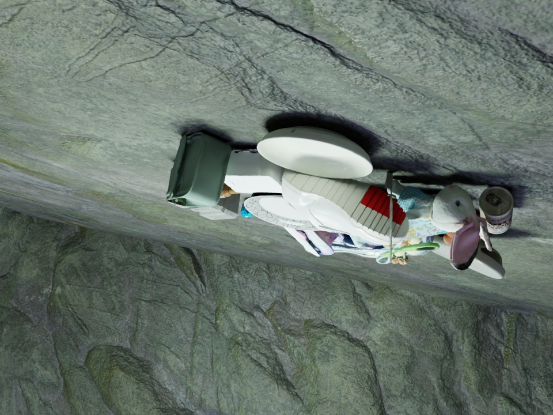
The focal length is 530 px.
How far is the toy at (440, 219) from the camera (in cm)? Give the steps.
Opposite edges: (387, 182), (495, 251)
Real span across the view ~ 21.7 cm
Apparent span = sqrt((495 - 387)**2 + (251 - 182)**2) = 128 px
Distance from the camera = focal length * real span / apparent span = 530 * 21.7 / 128 = 89.9 cm
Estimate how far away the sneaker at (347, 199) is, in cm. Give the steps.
Opposite edges: (281, 183), (408, 226)
Real span across the view ~ 23.6 cm
Apparent span = sqrt((408 - 281)**2 + (226 - 183)**2) = 134 px
Distance from the camera = focal length * real span / apparent span = 530 * 23.6 / 134 = 93.3 cm
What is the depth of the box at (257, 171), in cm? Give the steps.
Opposite edges: (226, 171), (283, 171)
Real span across the view ~ 10.5 cm
Apparent span = 283 - 226 = 57 px
Distance from the camera = focal length * real span / apparent span = 530 * 10.5 / 57 = 97.6 cm
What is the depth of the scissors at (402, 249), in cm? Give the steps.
Opposite edges: (342, 250), (449, 249)
Real span across the view ~ 21.3 cm
Apparent span = sqrt((449 - 342)**2 + (250 - 249)**2) = 107 px
Distance from the camera = focal length * real span / apparent span = 530 * 21.3 / 107 = 105.5 cm
